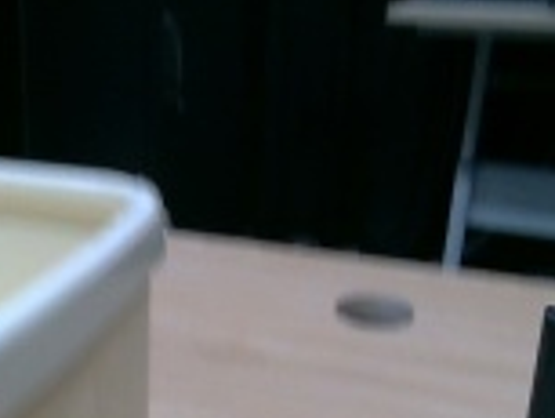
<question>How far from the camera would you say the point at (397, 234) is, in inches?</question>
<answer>It's 83.1 inches away.</answer>
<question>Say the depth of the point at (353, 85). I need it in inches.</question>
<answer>Close to 83.5 inches.</answer>
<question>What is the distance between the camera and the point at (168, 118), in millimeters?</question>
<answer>It's 1695 millimeters away.</answer>
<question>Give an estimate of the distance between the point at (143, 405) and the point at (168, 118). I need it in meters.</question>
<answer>I'd say 1.498 meters.</answer>
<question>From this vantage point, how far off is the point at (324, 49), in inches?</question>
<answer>The point at (324, 49) sits about 84.9 inches away.</answer>
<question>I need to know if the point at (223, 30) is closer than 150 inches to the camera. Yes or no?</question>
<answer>yes</answer>
